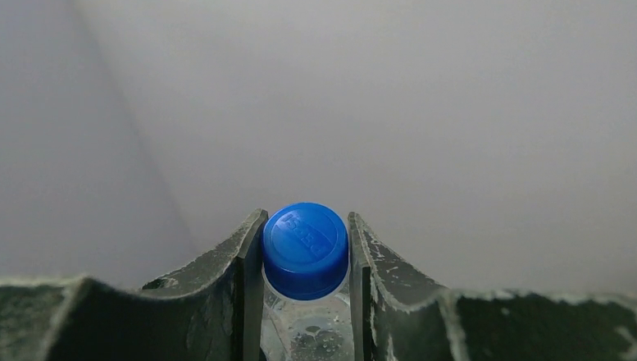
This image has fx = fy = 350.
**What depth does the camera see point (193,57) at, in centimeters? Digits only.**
50.6

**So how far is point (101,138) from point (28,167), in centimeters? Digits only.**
10.6

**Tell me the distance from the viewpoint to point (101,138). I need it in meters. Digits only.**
0.475

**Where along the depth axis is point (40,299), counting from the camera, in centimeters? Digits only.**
3.5

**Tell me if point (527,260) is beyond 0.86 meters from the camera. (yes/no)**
no

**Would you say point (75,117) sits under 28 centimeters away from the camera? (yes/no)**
no

